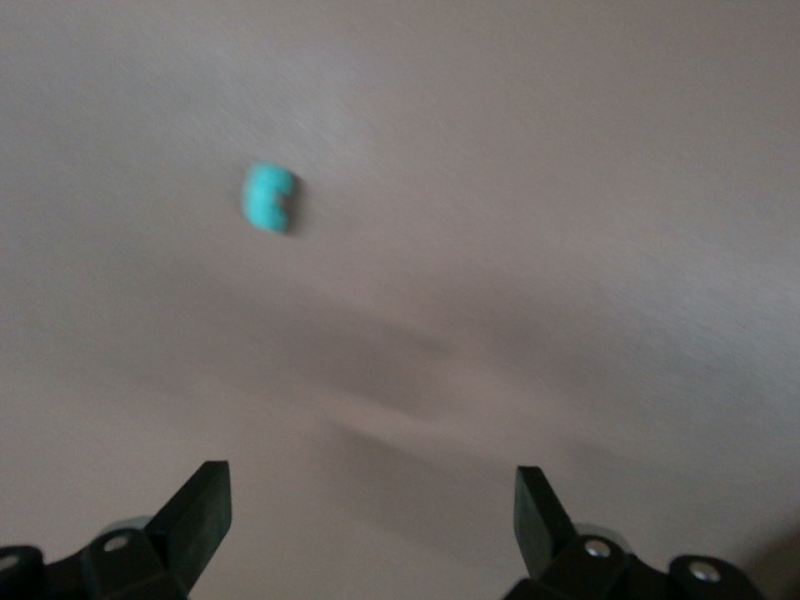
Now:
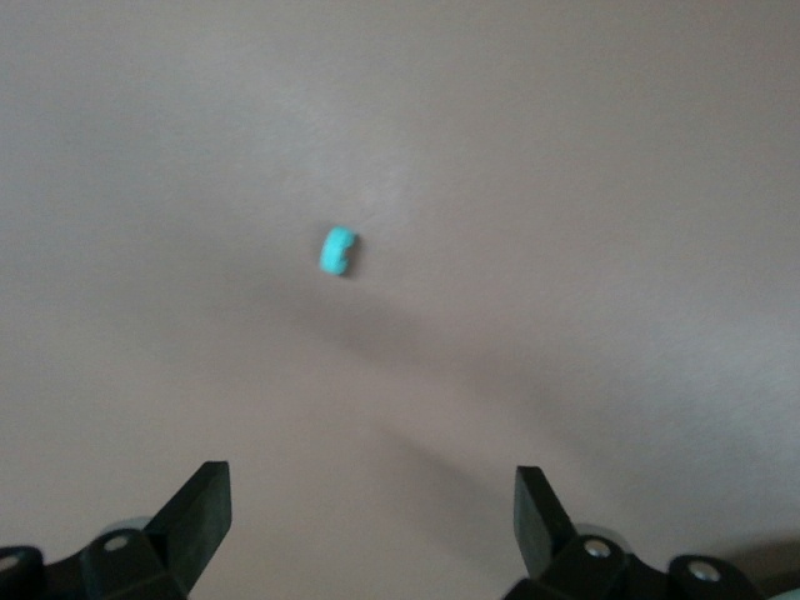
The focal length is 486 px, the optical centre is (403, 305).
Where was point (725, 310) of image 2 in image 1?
[771, 200]
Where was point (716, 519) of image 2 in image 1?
[767, 467]
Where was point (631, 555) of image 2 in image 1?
on the gripper
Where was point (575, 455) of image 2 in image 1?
[587, 407]
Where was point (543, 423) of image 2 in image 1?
[543, 370]
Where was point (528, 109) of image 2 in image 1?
out of view
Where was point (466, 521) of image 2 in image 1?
[457, 501]
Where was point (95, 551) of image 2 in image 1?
on the gripper
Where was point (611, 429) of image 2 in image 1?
[631, 369]
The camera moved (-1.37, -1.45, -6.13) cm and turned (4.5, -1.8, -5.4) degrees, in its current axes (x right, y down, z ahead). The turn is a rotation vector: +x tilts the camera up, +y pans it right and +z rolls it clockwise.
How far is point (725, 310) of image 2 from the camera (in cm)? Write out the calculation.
Same point in image 1: (771, 200)
Lens distortion: small
Without the rotation = (771, 200) rotated by (-4.5, 1.8, 5.4) degrees = (798, 273)
Disparity in x = 798 - 725 = 73 px
Pixels from centre = 798 - 403 = 395 px
Depth = (focal length * move right - pixels from centre * move ahead) / disparity = (486 * (-1.37) - 395 * (-6.13)) / 73 = (-665.82 - (-2421.35)) / 73 = 1755.53 / 73 = 24.0 cm
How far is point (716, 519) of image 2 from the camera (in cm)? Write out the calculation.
Same point in image 1: (767, 467)
Lens distortion: small
Without the rotation = (767, 467) rotated by (-4.5, 1.8, 5.4) degrees = (784, 552)
Disparity in x = 784 - 716 = 68 px
Pixels from centre = 784 - 403 = 381 px
Depth = (focal length * move right - pixels from centre * move ahead) / disparity = (486 * (-1.37) - 381 * (-6.13)) / 68 = (-665.82 - (-2335.53)) / 68 = 1669.71 / 68 = 24.6 cm
